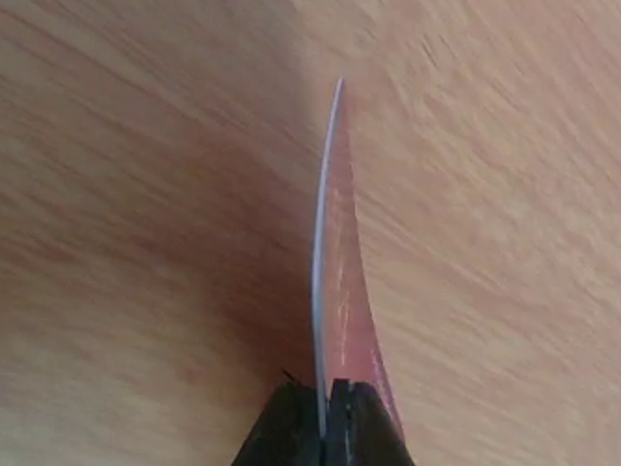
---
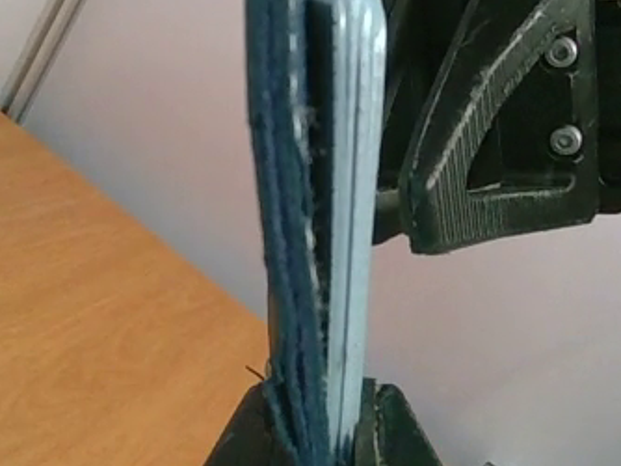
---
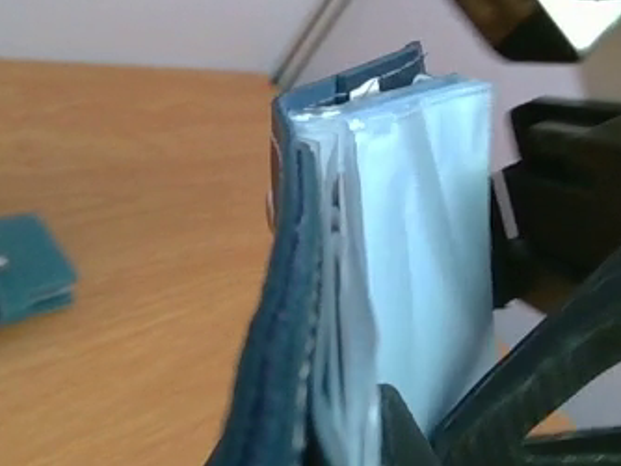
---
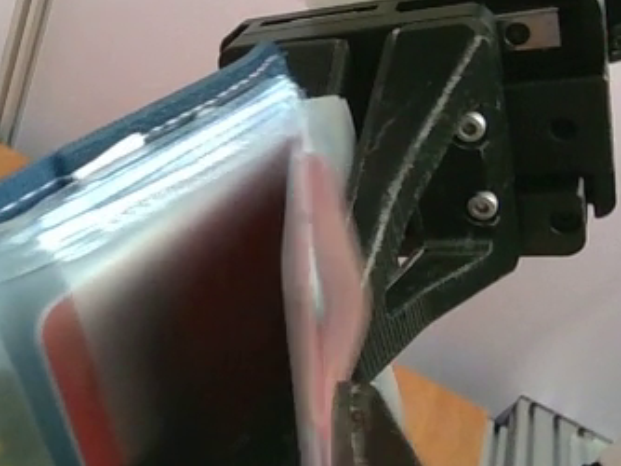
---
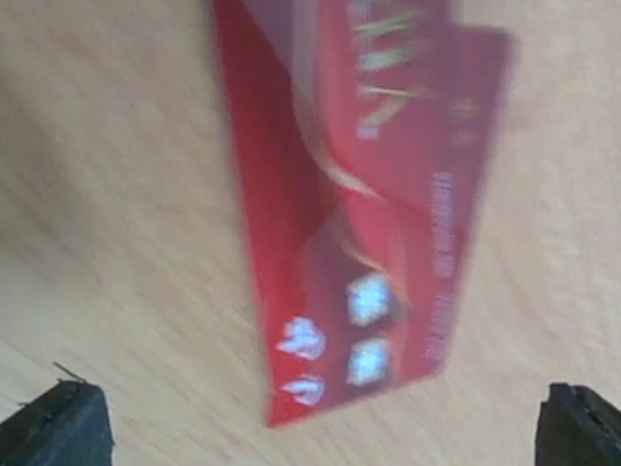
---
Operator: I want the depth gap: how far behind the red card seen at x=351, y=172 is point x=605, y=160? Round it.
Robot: 0.06 m
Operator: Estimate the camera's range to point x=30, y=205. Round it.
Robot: 0.11 m
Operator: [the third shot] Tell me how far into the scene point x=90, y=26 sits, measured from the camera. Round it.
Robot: 0.71 m
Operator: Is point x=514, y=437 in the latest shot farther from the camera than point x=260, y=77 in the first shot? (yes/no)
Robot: Yes
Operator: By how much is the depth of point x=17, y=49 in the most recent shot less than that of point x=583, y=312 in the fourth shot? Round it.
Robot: 0.70 m
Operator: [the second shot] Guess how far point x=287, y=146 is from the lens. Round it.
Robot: 0.06 m
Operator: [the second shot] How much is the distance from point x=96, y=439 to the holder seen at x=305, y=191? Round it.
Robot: 0.54 m
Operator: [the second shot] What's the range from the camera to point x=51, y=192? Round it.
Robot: 0.80 m
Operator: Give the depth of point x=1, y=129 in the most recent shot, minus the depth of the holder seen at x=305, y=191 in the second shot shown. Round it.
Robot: 0.03 m
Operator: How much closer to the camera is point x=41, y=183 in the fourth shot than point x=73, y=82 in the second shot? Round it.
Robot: 0.81 m
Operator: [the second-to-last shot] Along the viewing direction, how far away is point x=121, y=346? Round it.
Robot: 0.09 m
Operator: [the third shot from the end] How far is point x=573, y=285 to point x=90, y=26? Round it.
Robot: 0.62 m
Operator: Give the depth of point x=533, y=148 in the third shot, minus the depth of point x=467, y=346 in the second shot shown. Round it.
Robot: -0.62 m
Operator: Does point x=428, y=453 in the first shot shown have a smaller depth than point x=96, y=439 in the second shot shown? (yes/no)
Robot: Yes
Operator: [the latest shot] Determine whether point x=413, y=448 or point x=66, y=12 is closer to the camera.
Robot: Point x=66, y=12
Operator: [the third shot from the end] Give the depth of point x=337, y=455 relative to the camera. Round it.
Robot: 0.08 m
